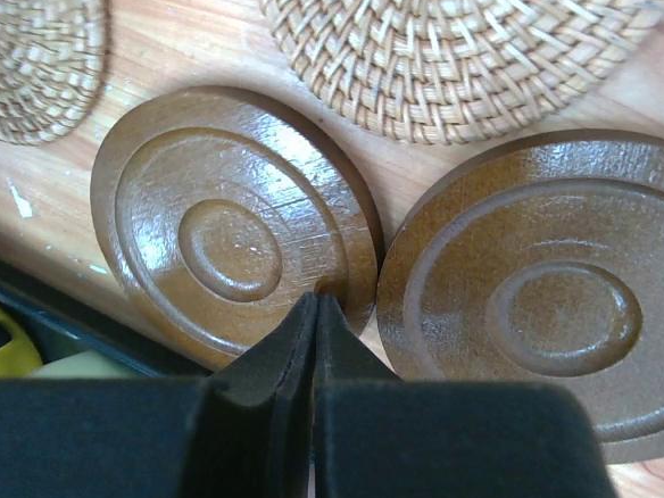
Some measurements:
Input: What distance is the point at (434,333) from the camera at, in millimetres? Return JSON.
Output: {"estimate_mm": 139}
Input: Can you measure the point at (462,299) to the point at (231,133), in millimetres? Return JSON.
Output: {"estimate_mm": 85}
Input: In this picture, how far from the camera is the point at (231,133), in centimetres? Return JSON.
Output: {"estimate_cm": 13.2}
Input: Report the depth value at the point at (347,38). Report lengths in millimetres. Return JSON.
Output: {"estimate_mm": 117}
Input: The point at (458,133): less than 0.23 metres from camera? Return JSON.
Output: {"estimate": true}
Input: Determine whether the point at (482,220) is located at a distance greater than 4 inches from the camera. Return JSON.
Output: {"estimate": true}
